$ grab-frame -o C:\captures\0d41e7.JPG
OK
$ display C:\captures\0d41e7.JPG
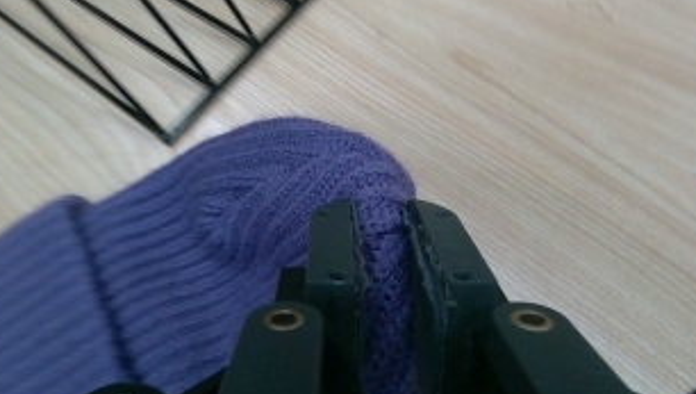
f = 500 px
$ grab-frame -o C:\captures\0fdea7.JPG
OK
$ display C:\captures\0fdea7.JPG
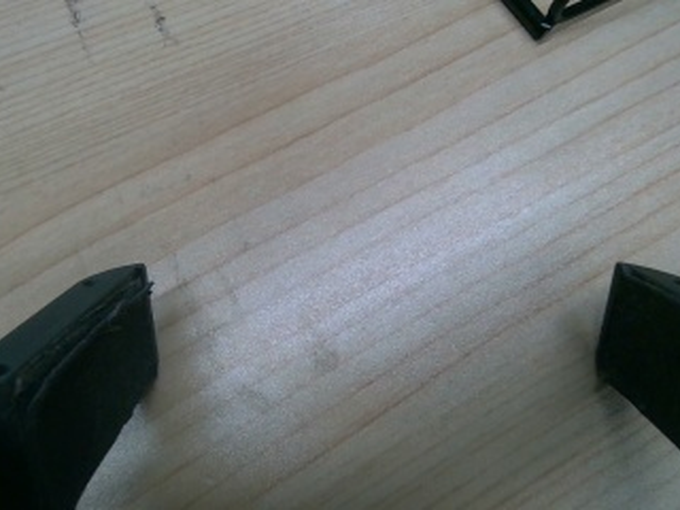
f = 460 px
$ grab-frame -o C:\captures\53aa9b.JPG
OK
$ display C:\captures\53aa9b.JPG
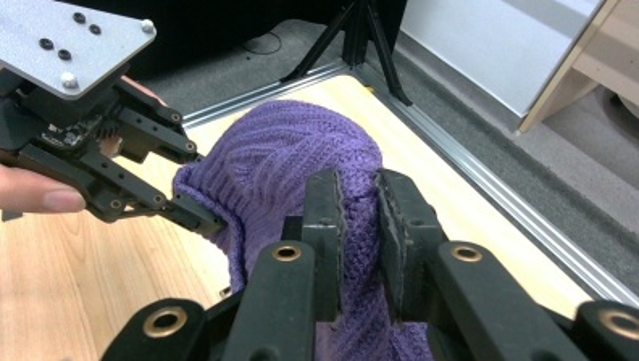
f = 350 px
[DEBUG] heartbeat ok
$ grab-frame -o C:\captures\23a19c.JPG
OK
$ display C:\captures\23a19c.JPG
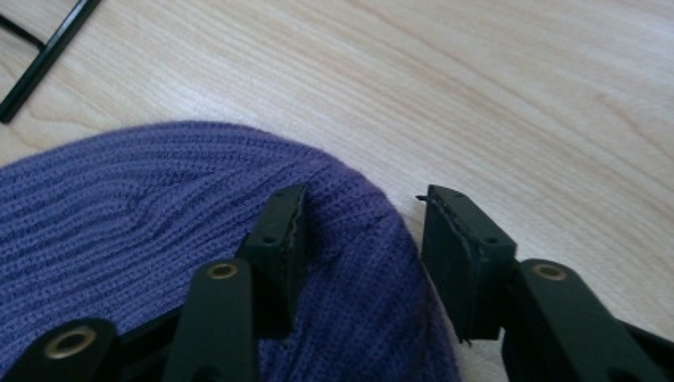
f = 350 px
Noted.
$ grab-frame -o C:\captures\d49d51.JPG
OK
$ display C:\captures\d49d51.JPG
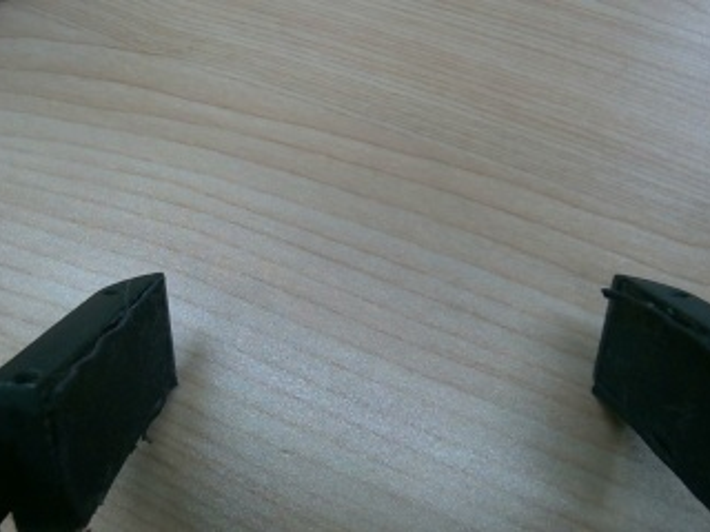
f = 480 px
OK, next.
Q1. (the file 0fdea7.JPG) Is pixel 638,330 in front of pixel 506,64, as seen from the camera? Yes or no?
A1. Yes

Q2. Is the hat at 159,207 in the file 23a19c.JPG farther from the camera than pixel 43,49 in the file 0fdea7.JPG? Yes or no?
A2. No

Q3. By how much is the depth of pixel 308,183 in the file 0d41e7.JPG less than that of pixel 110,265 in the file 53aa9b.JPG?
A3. 0.262 meters

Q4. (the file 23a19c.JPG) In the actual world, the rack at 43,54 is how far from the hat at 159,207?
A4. 0.099 meters

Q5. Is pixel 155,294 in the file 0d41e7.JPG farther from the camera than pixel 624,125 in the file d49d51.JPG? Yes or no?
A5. Yes

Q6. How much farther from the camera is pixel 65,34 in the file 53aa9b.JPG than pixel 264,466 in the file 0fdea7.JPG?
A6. 0.059 meters

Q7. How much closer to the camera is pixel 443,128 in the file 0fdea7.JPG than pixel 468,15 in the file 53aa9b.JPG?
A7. 1.226 meters

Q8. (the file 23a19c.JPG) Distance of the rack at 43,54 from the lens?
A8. 0.141 meters

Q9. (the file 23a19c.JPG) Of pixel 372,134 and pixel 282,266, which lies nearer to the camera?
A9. Pixel 282,266

